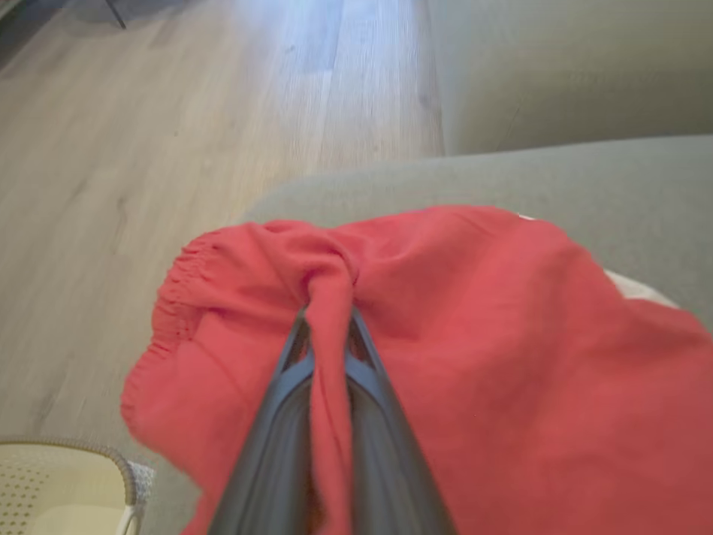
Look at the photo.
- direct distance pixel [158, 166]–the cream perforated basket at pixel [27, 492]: 77 cm
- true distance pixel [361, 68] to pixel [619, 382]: 111 cm
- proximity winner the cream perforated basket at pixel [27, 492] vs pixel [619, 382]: pixel [619, 382]
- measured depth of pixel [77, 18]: 161 cm
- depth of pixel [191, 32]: 133 cm
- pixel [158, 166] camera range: 94 cm
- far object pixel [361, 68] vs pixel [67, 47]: pixel [67, 47]
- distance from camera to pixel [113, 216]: 86 cm
